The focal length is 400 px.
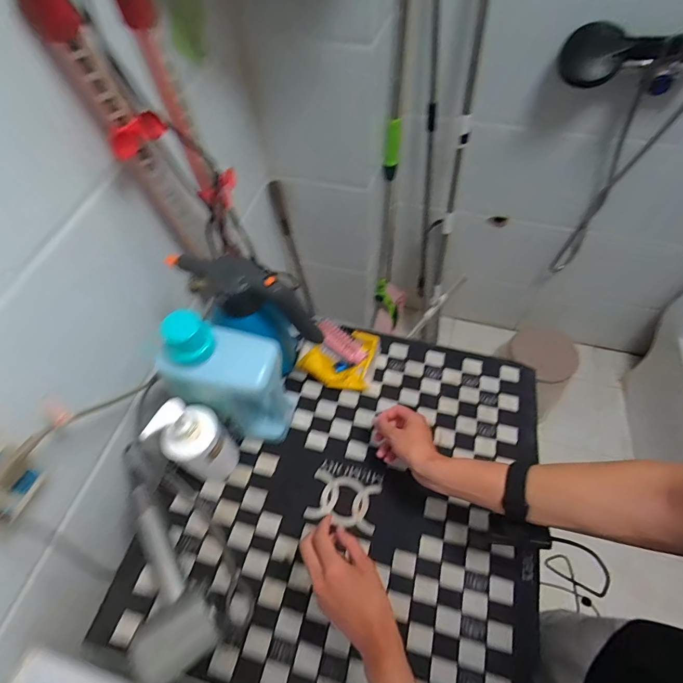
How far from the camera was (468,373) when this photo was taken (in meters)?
0.75

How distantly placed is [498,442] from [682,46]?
30.77 inches

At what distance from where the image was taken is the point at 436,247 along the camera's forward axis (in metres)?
1.37

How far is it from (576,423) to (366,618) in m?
1.47

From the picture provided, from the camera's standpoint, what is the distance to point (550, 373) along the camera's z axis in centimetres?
140.6

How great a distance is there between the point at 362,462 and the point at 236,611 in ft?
0.90

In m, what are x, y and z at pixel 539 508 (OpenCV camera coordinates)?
(0.219, 0.184, 0.440)

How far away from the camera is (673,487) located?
367 mm

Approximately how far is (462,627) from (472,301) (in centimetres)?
140.1

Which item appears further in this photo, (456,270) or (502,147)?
(456,270)

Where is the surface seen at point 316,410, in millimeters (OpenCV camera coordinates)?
(-45, 124, 718)

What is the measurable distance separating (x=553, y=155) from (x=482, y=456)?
85.4 cm

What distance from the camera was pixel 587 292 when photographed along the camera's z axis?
4.980ft

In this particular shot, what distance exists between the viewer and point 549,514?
1.426 feet

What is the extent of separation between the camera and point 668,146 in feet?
3.08

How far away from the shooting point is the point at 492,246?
1451mm

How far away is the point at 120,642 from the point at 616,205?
148.7 cm

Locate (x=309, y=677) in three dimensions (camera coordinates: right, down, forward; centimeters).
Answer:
(-4.2, 43.7, 51.8)

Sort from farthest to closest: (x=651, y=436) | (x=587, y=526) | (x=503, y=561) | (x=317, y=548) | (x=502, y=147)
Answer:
(x=651, y=436) > (x=502, y=147) > (x=503, y=561) > (x=317, y=548) > (x=587, y=526)

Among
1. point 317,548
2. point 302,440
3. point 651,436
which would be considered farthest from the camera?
point 651,436

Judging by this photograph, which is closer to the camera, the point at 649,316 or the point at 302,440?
the point at 302,440

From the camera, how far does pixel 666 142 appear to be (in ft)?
3.02

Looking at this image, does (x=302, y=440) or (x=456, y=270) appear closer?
(x=302, y=440)
